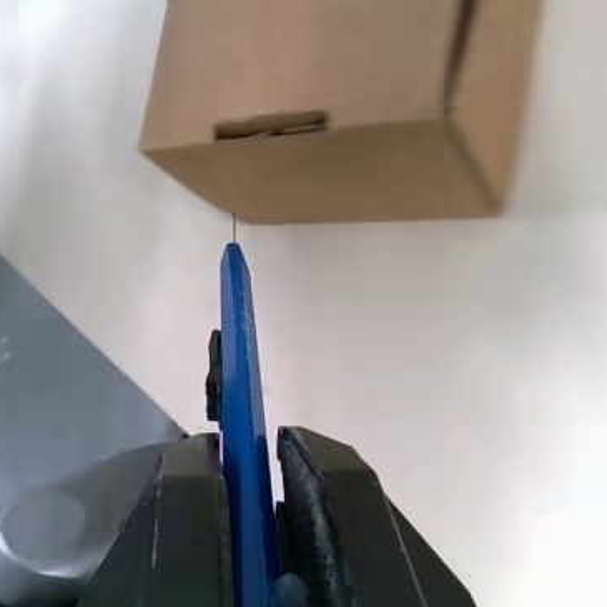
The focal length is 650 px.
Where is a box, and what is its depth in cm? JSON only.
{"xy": [295, 108], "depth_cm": 17.0}
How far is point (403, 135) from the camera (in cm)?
15.8
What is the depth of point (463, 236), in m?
0.198
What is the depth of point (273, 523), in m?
0.080
